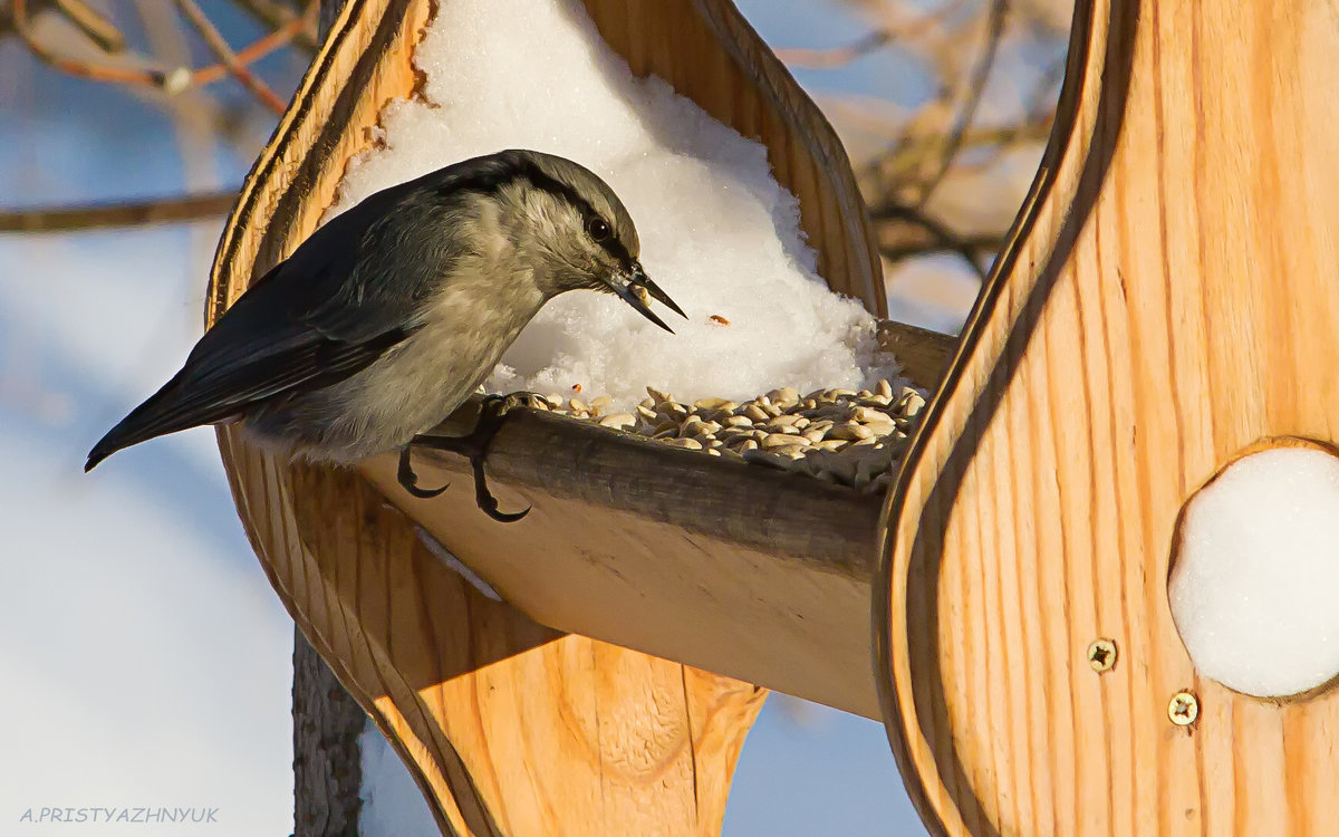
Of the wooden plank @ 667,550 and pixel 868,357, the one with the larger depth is pixel 868,357.
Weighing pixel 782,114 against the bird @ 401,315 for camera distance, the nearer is the bird @ 401,315.
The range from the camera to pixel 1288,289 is 13.2 inches.
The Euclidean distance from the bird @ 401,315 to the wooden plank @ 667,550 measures 3.7 inches.
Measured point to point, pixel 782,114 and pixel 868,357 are 3.8 inches apart.
